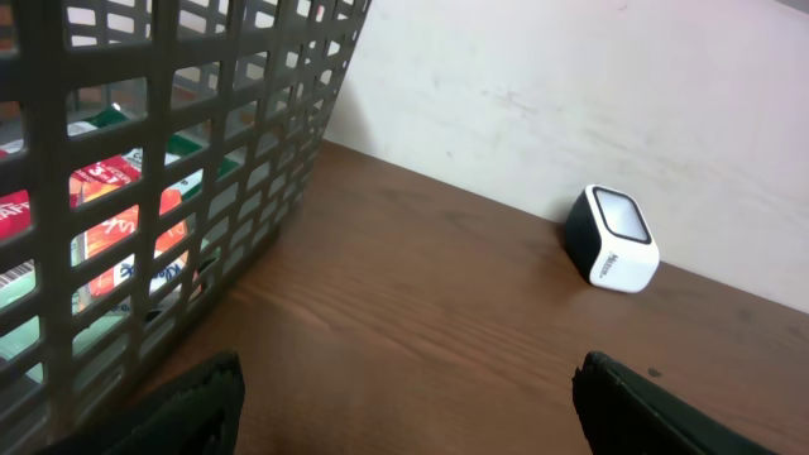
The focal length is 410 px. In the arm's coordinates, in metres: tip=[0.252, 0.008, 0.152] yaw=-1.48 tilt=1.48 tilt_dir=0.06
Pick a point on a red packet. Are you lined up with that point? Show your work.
Red packet: pixel (108, 178)
Spot straight below the gripper: below the picture
Gap right in the picture ≈ -0.184 m
Gap up in the picture ≈ 0.194 m
Picture right, in the arm's axes = (cos(yaw), sin(yaw)) = (cos(-1.48), sin(-1.48)) = (0.091, -0.996)
Picture up, in the arm's axes = (-sin(yaw), cos(yaw)) = (0.996, 0.091)
Move = gap right × picture right + gap up × picture up = -0.184 × (0.091, -0.996) + 0.194 × (0.996, 0.091) = (0.176, 0.201) m
Target = tip + move = (0.252, 0.008) + (0.176, 0.201) = (0.428, 0.209) m
Distance to move = √(0.176² + 0.201²) = 0.267 m
Lined up (within 0.02 m)? 0.267 ≥ 0.02, so no
